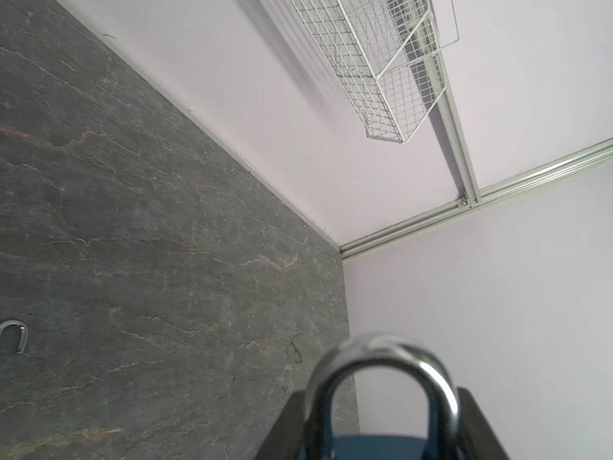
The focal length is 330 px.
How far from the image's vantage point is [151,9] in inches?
18.94

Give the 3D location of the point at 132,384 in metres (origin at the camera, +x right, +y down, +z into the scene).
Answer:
(-0.163, 0.140, 0.365)

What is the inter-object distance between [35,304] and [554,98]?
797mm

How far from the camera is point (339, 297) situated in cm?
82.0

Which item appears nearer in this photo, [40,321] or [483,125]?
[40,321]

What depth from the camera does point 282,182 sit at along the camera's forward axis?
73.5 cm

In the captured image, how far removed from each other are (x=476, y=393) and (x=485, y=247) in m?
0.315

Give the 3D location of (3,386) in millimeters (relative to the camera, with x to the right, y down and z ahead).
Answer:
(-215, 106, 294)

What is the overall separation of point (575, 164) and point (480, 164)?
249 mm

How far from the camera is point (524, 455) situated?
22.18 inches

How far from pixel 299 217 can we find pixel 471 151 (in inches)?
16.06

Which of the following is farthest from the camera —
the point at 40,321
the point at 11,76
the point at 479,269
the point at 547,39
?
the point at 479,269

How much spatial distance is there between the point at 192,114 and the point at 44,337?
359mm

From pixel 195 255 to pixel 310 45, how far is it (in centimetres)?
33.8

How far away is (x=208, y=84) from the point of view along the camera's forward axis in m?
0.563

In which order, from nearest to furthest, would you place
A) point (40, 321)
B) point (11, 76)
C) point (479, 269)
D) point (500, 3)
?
1. point (40, 321)
2. point (11, 76)
3. point (500, 3)
4. point (479, 269)

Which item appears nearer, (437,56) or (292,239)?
(437,56)

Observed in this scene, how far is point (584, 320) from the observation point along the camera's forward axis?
584mm

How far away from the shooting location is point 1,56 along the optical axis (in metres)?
0.372

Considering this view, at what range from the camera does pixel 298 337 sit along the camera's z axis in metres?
0.622

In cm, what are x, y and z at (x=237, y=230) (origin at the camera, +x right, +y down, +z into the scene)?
(-10.6, -0.1, 57.5)

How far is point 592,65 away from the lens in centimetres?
50.8

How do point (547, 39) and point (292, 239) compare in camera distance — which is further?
point (292, 239)
